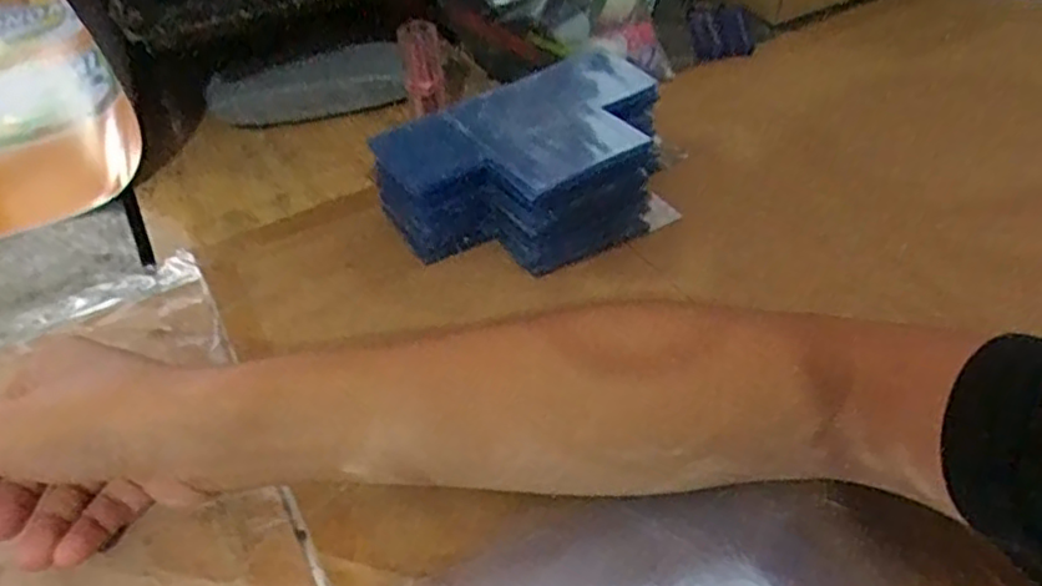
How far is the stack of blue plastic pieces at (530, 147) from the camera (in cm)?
46.0
